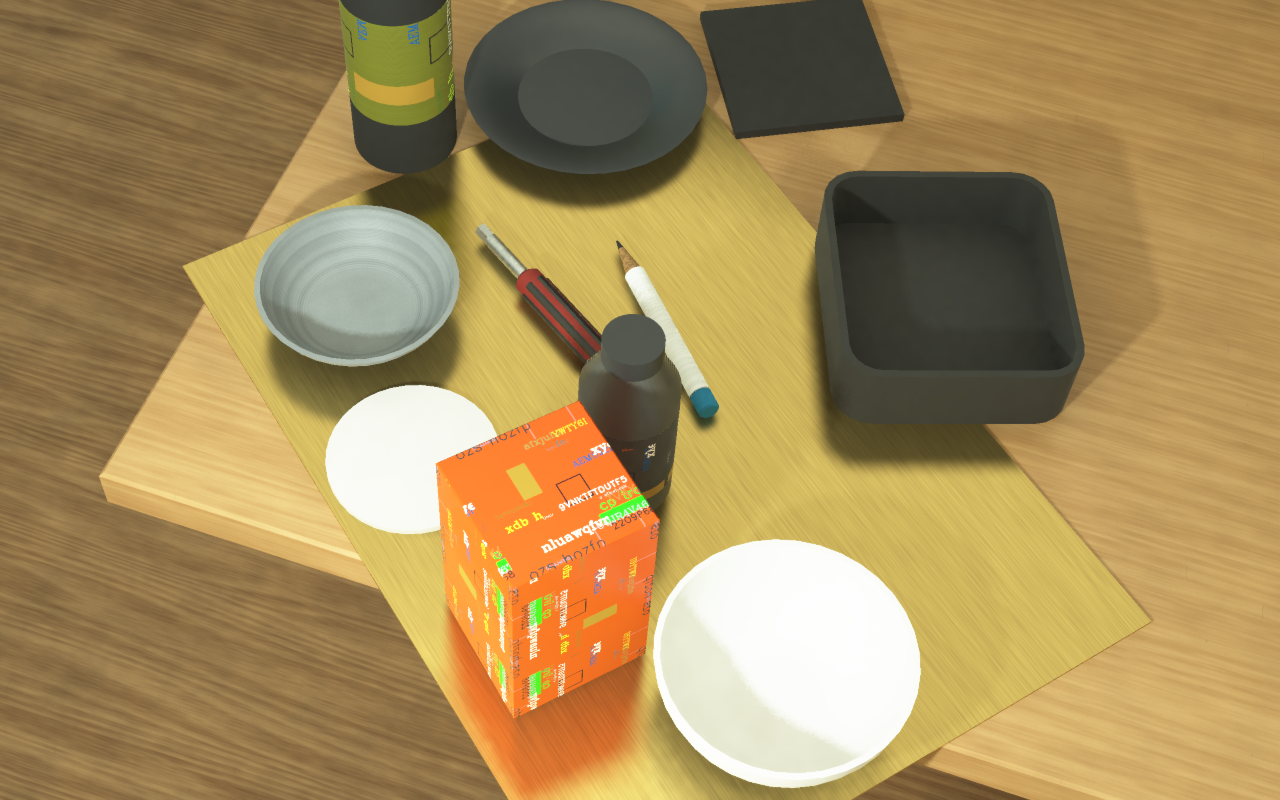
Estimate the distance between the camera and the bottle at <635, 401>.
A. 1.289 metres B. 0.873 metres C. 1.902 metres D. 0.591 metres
B

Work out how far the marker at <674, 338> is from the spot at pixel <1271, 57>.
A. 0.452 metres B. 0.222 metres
A

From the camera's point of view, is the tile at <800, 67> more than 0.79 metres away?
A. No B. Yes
B

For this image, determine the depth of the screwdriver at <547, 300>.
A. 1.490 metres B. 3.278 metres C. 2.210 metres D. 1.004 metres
D

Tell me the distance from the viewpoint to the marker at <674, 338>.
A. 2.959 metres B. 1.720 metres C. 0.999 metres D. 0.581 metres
C

